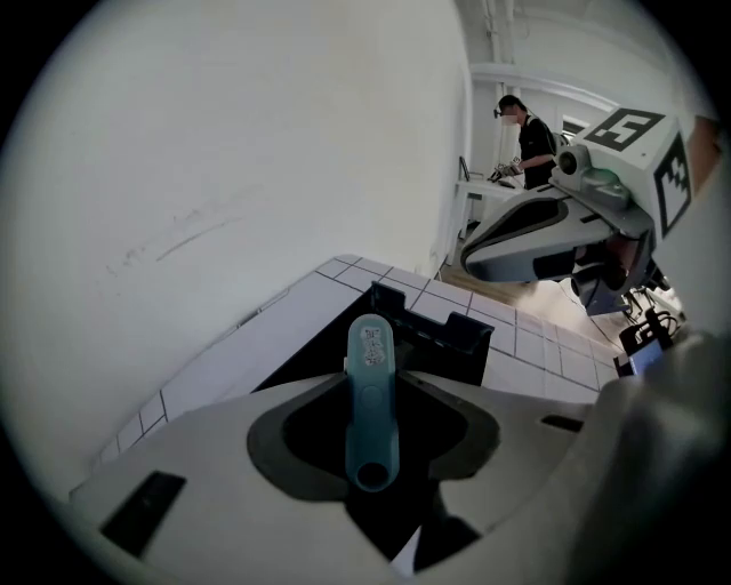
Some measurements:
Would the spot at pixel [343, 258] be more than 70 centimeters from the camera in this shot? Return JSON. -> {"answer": false}
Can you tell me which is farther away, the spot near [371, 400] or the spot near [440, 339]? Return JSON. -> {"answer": "spot near [440, 339]"}
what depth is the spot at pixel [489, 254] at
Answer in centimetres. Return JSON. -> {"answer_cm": 10.0}
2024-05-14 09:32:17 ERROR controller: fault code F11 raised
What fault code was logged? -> The logged fault code was F11.
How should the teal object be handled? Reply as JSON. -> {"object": "teal object", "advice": "Hold it gently but firmly by its sides and avoid dropping it."}
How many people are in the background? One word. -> One
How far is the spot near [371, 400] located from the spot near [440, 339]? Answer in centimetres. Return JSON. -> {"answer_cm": 10.9}
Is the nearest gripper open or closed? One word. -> Closed
